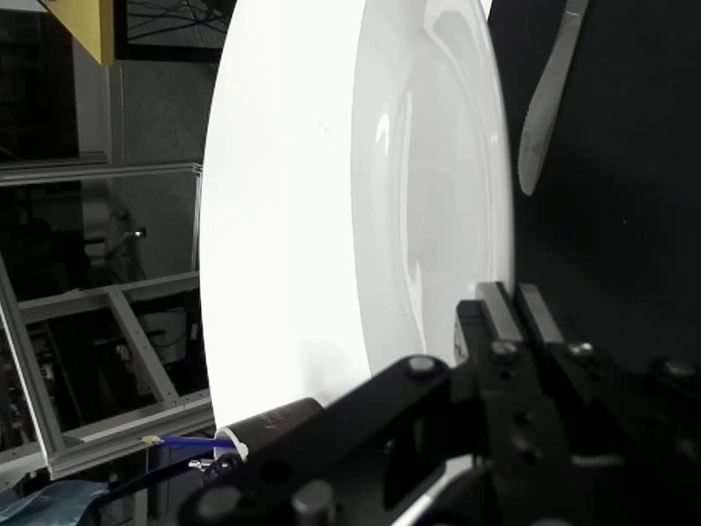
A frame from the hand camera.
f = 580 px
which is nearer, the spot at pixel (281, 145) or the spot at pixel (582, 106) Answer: the spot at pixel (582, 106)
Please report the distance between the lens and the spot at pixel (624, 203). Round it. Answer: 0.29 m
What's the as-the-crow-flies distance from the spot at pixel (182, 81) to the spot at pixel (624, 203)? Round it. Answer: 2.76 m
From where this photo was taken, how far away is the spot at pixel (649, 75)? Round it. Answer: 0.27 m
